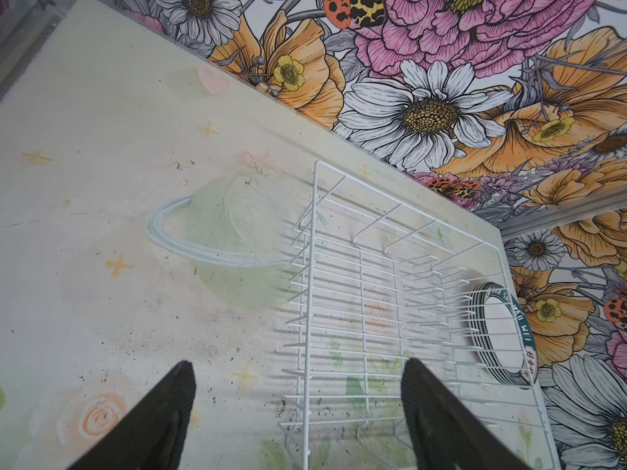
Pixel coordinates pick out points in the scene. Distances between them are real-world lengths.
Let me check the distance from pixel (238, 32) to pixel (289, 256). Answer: 13.7 in
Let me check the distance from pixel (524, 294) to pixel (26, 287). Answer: 43.2 in
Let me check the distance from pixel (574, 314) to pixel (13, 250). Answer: 43.6 in
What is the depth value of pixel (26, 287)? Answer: 9.1 in
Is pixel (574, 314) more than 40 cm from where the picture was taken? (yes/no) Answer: yes
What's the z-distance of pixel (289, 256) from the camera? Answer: 15.8 in
